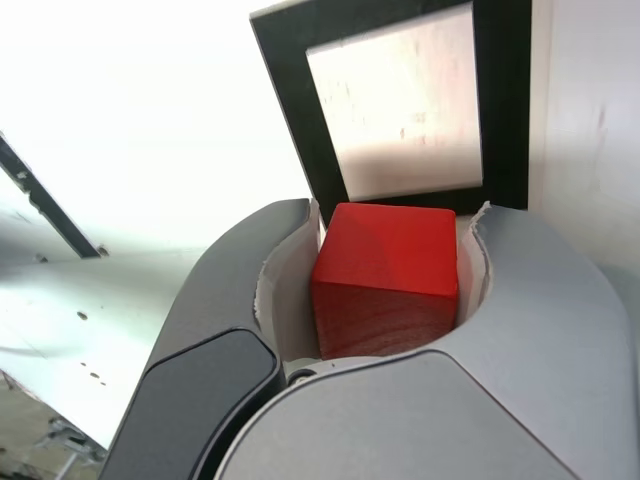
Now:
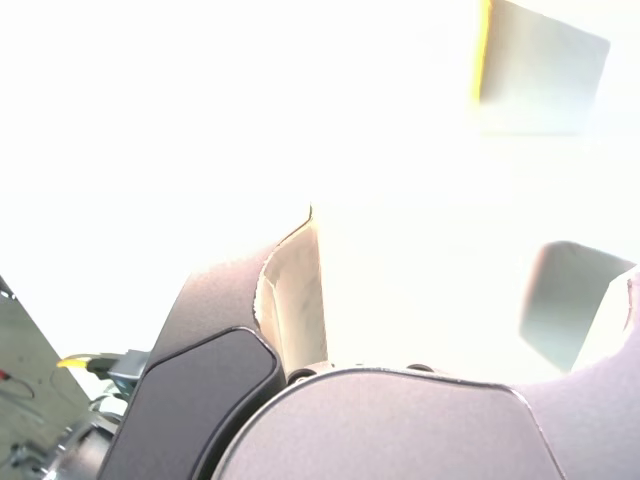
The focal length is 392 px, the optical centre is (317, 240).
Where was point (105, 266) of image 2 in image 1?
out of view
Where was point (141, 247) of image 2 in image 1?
out of view
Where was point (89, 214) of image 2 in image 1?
out of view
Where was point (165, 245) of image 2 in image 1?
out of view
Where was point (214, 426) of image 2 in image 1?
on the gripper
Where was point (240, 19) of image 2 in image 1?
out of view
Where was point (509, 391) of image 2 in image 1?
on the gripper
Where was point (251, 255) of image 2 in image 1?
moved
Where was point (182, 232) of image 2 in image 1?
out of view
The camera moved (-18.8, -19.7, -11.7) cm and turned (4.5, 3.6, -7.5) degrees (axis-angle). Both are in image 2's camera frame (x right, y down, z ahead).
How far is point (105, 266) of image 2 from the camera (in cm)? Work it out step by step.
In image 1: out of view, so can't triangulate
Estimated depth ≈ 30.9 cm
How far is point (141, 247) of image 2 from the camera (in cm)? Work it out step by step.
In image 1: out of view, so can't triangulate
Estimated depth ≈ 28.7 cm
